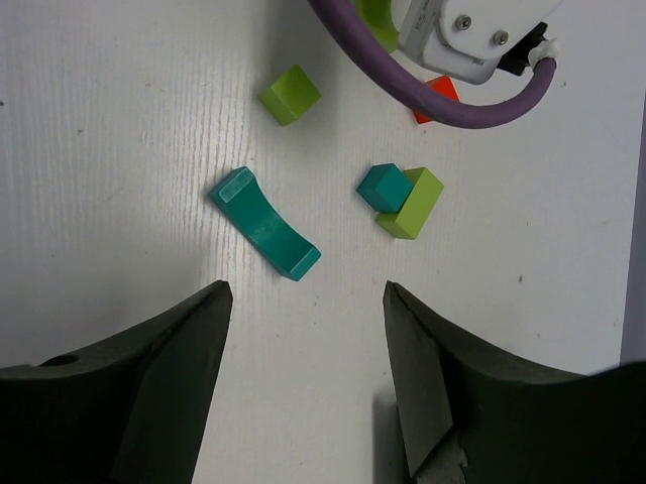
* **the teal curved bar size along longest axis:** 77 mm.
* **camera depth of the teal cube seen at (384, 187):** 277 mm.
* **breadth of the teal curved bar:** 26 mm.
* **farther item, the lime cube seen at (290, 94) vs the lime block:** The lime block.
